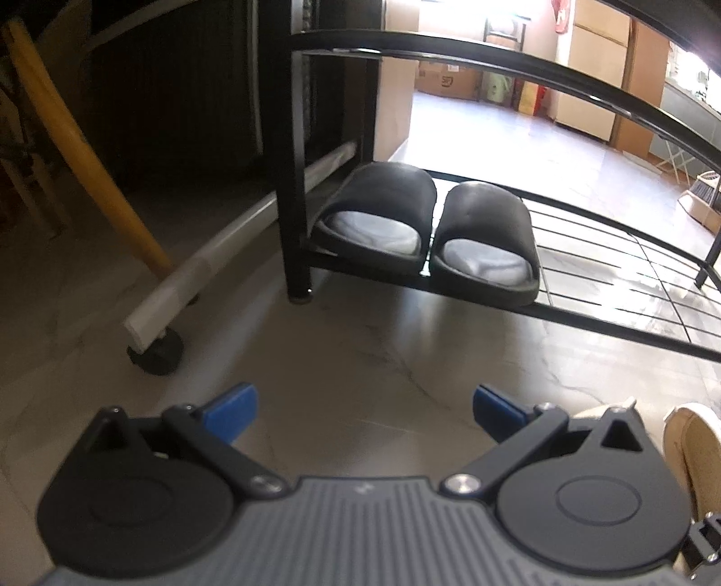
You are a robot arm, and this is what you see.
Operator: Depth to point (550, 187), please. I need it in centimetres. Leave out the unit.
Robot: 71.3
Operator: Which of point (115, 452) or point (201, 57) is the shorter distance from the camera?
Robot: point (115, 452)
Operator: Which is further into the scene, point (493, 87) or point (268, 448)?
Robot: point (493, 87)
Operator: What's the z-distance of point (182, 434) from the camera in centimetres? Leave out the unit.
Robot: 7.6
